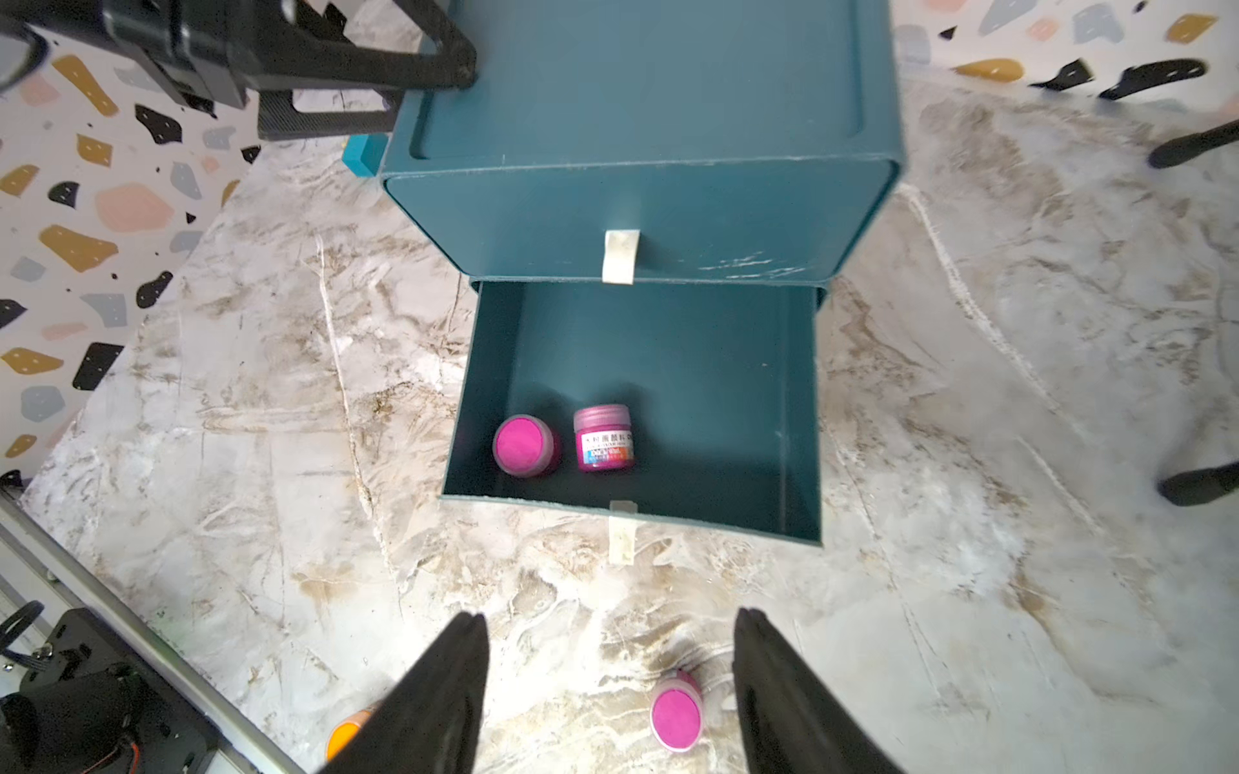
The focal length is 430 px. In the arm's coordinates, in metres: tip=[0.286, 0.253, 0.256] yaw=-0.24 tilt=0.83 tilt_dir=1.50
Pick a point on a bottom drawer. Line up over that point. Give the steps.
Bottom drawer: pixel (694, 353)
Going straight down, the gripper lands at: (672, 580)
Error right in the image ≈ 0.023 m
Error up in the image ≈ 0.130 m
Image right, in the arm's axes = (cos(yaw), sin(yaw)) = (cos(-0.24), sin(-0.24)) = (0.971, -0.238)
Image up, in the arm's axes = (-sin(yaw), cos(yaw)) = (0.238, 0.971)
Move = error right × image right + error up × image up = 0.023 × (0.971, -0.238) + 0.130 × (0.238, 0.971) = (0.053, 0.121) m
New position = tip + move = (0.286, 0.253) + (0.053, 0.121) = (0.339, 0.374) m
Distance to move = √(0.053² + 0.121²) = 0.132 m
Lined up before the move (within 0.02 m)? 0.132 ≥ 0.02, so no
